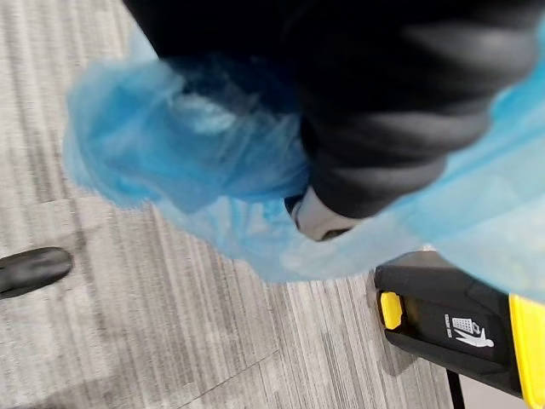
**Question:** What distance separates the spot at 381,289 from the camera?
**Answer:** The estimated depth of the spot at 381,289 from the camera is 91.6 cm.

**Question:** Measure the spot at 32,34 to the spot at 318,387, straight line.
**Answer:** The spot at 318,387 lies at a distance from the spot at 32,34 of about 108.5 cm.

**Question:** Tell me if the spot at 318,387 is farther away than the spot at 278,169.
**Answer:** yes

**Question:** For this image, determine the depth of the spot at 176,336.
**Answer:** The z-distance from the camera to the spot at 176,336 is 56.7 cm.

